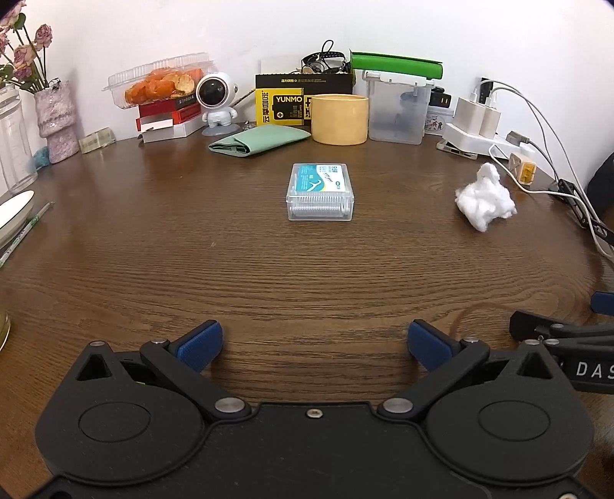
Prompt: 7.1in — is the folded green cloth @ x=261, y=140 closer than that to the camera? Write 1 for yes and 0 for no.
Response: 0

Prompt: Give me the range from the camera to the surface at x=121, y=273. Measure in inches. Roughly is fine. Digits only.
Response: 8

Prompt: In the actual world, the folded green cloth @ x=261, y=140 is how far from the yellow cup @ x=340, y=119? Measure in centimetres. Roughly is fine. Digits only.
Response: 12

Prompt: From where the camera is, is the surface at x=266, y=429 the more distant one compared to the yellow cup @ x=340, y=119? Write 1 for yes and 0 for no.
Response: 0

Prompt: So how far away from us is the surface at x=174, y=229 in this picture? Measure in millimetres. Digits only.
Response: 246

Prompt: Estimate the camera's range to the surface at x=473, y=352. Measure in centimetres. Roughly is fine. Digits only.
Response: 8

